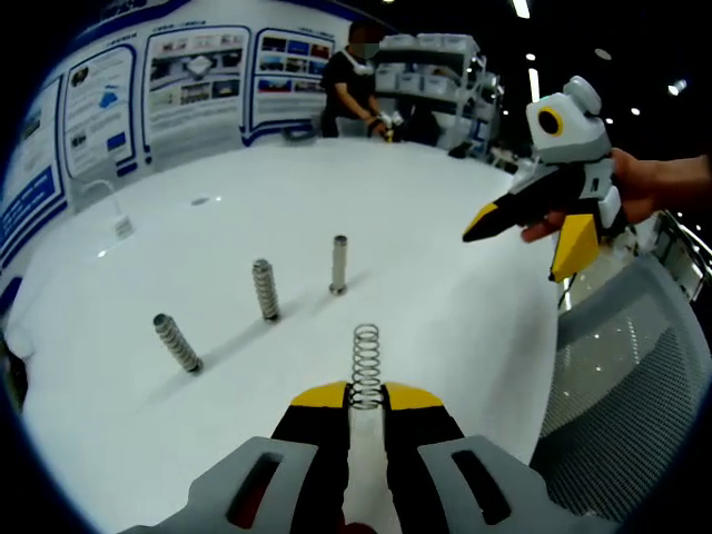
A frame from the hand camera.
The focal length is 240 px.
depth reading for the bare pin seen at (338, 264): 20.3cm
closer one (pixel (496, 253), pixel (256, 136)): Pixel (496, 253)
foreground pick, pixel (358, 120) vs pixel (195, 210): Pixel (195, 210)
